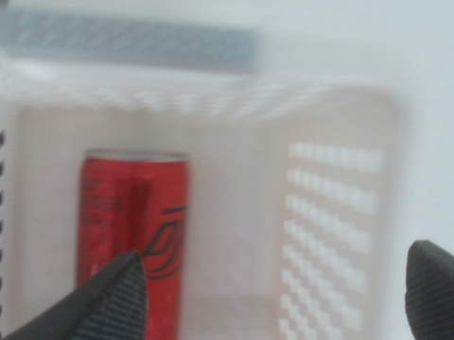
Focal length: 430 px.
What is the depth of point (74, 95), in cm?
21.2
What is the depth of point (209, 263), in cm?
25.3
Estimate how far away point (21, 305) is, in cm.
24.0
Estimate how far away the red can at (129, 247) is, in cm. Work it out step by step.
True size ≈ 5.3 cm
Edges: (77, 245), (182, 250)
Size in pixels = sqrt((182 - 77)^2 + (250 - 245)^2) = 105 px
Distance from the camera = focal length * true size / size in pixels = 430 * 5.3 / 105 = 21.7 cm
